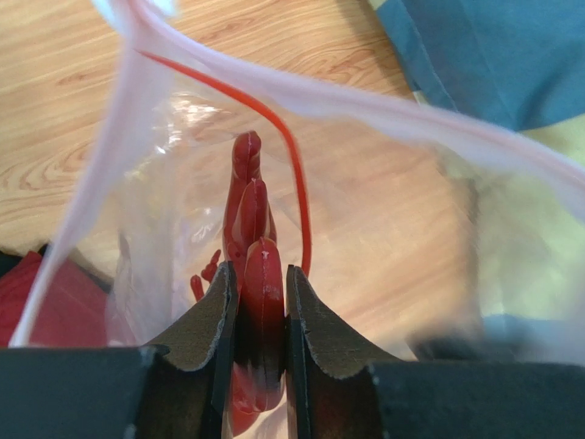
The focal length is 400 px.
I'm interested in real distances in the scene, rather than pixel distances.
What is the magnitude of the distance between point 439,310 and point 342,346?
1.409 feet

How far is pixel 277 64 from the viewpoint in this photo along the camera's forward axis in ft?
1.276

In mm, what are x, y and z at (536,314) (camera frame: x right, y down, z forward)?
(244, 96, 408)

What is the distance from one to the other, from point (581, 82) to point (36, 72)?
1.473 ft

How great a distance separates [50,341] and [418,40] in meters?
0.413

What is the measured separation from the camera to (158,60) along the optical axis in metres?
0.358

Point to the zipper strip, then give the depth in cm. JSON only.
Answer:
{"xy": [389, 112], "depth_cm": 42.7}

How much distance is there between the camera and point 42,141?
1.102 feet

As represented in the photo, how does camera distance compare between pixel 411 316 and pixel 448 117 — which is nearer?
pixel 448 117

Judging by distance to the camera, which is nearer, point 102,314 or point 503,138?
point 102,314

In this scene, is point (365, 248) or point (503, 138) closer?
point (503, 138)

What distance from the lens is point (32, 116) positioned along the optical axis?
1.090ft

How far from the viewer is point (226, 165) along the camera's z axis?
37.9cm

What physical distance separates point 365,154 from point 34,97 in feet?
1.045

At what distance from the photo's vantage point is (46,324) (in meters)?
0.315

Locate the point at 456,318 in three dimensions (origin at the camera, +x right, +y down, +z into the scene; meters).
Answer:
(0.192, 0.116, 0.474)

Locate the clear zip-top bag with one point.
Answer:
(148,229)

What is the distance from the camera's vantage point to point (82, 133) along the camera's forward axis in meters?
0.345

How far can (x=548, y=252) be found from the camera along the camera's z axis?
15.02 inches
